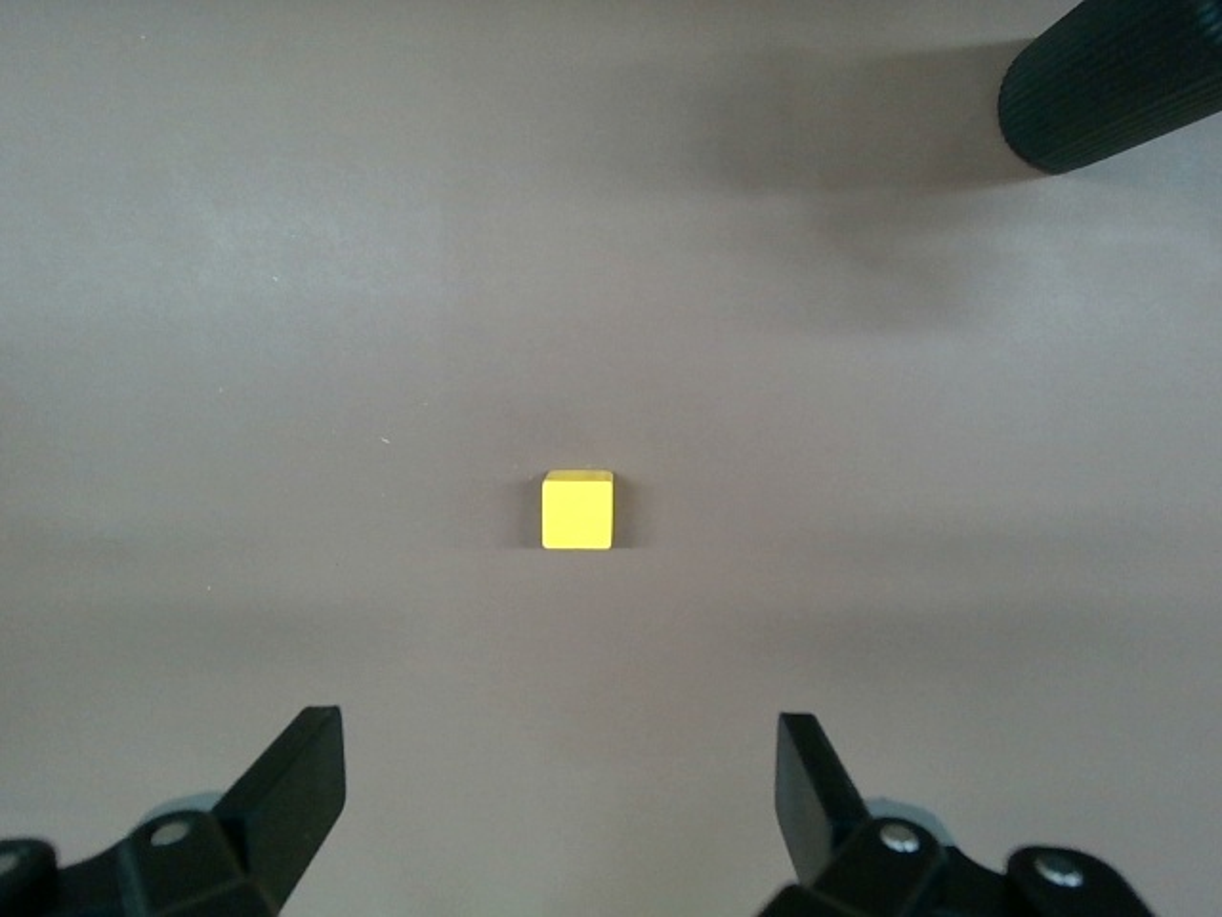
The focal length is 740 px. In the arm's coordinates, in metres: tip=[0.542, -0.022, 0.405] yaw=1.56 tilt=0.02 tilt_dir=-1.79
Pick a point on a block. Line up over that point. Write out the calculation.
Block: pixel (577, 509)
Spot straight below the gripper: (606, 490)
Offset right in the image ~ -0.020 m
Offset up in the image ~ -0.012 m
Image right, in the arm's axes = (cos(yaw), sin(yaw)) = (cos(1.56), sin(1.56)) = (0.011, 1.000)
Image up, in the arm's axes = (-sin(yaw), cos(yaw)) = (-1.000, 0.011)
Move = offset right * image right + offset up * image up = -0.020 * (0.011, 1.000) + (-0.012) * (-1.000, 0.011) = (0.012, -0.020) m
Target = tip + move = (0.542, -0.022) + (0.012, -0.020) = (0.554, -0.042) m
Length of the move = sqrt(0.012**2 + (-0.020)**2) = 0.023 m
Lined up already (within 0.02 m)? 0.023 >= 0.02, so no
